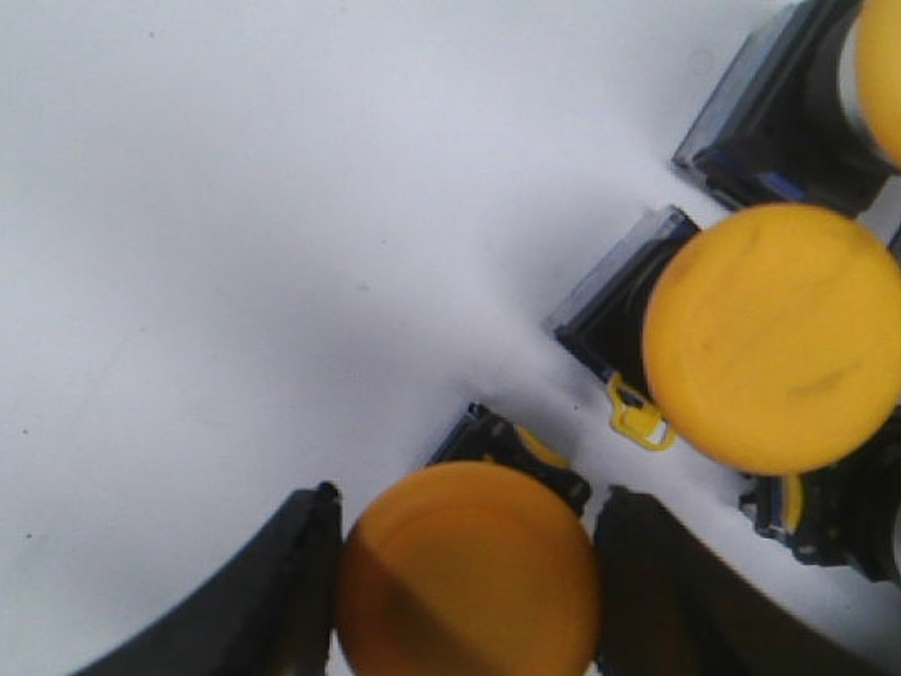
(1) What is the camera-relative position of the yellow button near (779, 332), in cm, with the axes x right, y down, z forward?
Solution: (4.3, -0.4, 11.4)
